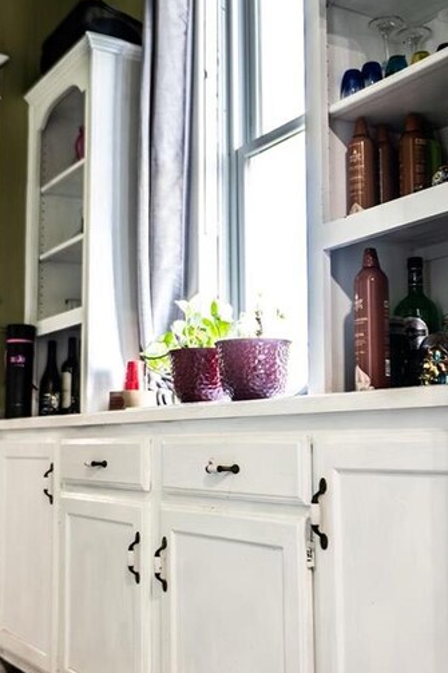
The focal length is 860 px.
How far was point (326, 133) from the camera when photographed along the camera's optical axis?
6.14 ft

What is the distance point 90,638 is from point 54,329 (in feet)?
3.85

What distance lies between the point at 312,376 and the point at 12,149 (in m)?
1.95

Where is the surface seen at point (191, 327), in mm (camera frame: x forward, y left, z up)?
(2228, 85, 23)

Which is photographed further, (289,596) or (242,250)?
(242,250)

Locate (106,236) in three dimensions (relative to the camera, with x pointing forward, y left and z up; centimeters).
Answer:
(281, 39, 33)

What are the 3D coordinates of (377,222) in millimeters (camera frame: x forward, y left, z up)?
(1709, -295, 219)

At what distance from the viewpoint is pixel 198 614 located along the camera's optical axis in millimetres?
1794

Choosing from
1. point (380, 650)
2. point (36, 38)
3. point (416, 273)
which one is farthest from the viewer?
point (36, 38)

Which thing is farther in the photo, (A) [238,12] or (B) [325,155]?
(A) [238,12]

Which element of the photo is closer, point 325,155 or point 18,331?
point 325,155

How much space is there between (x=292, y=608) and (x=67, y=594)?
3.36ft

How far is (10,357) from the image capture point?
9.85ft

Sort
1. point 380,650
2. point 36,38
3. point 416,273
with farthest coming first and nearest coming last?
1. point 36,38
2. point 416,273
3. point 380,650

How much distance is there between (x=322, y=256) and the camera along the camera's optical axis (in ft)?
5.96

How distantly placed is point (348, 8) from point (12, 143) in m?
1.70

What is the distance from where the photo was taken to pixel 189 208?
272cm

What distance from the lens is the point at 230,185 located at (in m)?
2.76

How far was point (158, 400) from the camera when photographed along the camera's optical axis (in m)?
2.55

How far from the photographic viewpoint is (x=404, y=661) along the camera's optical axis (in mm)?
1330

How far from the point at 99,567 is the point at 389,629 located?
40.5 inches

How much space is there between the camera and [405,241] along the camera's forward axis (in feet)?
6.01

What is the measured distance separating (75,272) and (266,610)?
6.30 ft
